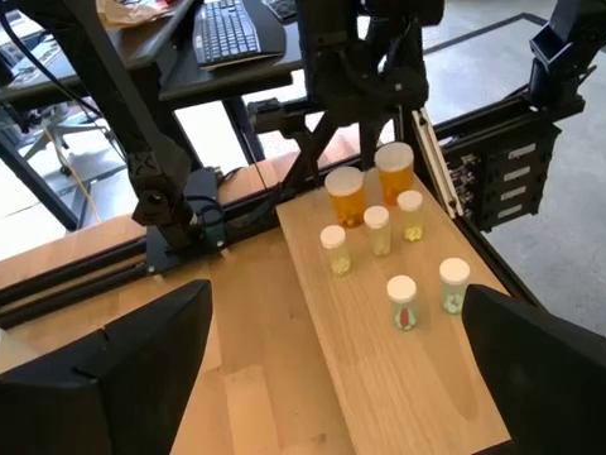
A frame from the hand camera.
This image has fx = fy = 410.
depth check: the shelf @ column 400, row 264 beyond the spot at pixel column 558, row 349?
yes
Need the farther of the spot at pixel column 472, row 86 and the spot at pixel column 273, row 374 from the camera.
the spot at pixel column 472, row 86
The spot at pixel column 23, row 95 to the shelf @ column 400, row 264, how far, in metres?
approx. 0.980 m
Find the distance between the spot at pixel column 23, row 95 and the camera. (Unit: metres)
approx. 0.956 m
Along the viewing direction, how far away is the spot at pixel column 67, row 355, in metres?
approx. 0.065 m
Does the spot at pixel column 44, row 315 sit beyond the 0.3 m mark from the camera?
yes
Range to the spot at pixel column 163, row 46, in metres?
approx. 0.930 m
